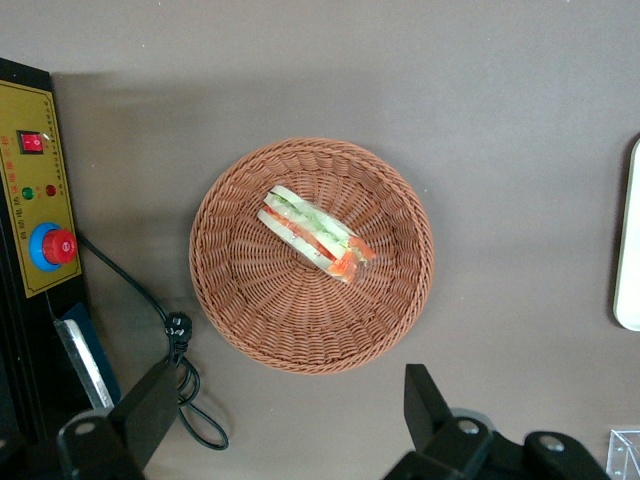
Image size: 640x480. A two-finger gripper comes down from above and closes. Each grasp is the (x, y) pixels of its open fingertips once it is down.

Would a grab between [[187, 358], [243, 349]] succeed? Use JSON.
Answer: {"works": false, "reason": "misses"}

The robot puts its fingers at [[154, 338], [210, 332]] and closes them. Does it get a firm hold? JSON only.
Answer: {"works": true}

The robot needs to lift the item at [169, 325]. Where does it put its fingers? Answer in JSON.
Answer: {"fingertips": [[163, 334], [201, 328]]}

